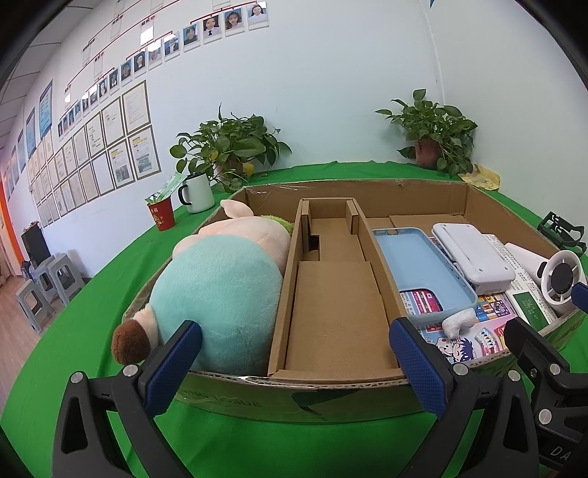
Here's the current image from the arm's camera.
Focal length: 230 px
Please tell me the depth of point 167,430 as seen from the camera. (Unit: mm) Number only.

115

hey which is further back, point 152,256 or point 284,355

point 152,256

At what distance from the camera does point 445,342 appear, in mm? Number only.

124

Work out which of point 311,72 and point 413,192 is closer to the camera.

point 413,192

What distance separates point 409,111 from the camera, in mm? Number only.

742

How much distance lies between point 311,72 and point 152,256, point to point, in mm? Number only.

1005

